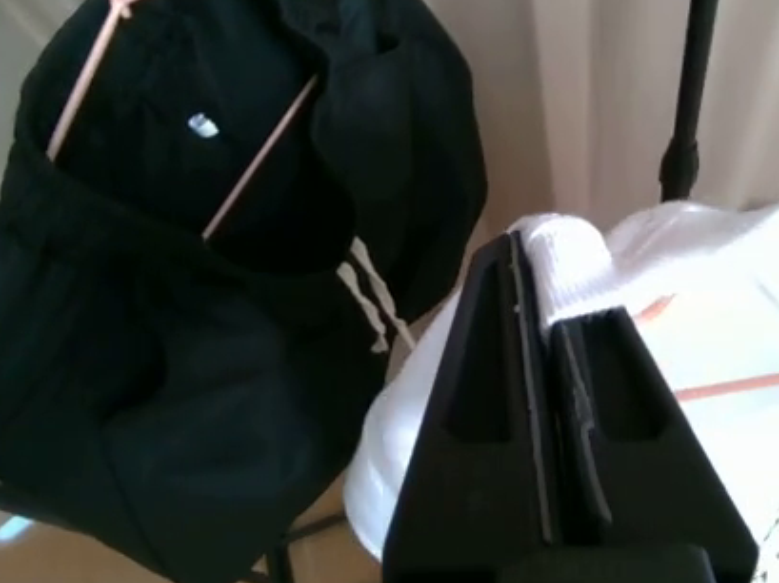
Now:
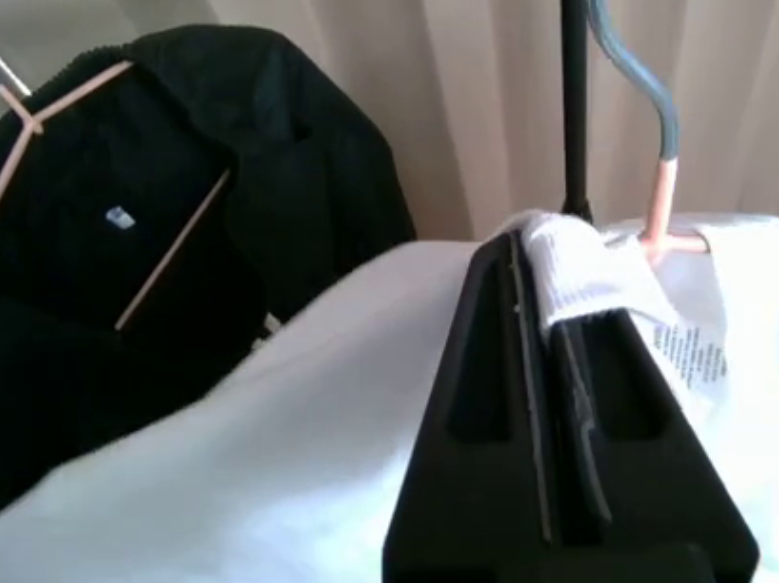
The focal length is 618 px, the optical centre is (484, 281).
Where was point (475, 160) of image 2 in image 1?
[558, 100]
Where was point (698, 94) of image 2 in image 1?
out of view
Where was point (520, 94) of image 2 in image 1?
[615, 27]
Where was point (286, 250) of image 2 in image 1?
[368, 172]
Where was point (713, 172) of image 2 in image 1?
out of view
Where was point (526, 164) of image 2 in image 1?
[612, 108]
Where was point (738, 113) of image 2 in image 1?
out of view
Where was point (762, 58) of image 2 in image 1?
out of view
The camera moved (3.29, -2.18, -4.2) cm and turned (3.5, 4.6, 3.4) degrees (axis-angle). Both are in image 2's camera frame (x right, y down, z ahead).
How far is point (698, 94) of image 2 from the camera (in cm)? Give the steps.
Match in image 1: out of view, so can't triangulate
Depth by eye ≈ 101.9 cm
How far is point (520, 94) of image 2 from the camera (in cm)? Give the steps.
Match in image 1: (615, 27)
Lens distortion: small
Corrected for the turn = (615, 27) rotated by (-3.5, -4.6, -3.4) degrees = (548, 67)
Shift in x = 548 - 520 = 28 px
Pixels from centre = 548 - 484 = 64 px
Depth = (focal length * move right - pixels from centre * move ahead) / shift = (618 * 3.29 - 64 * (-4.2)) / 28 = (2033.22 - (-268.8)) / 28 = 2302.02 / 28 = 82.2 cm
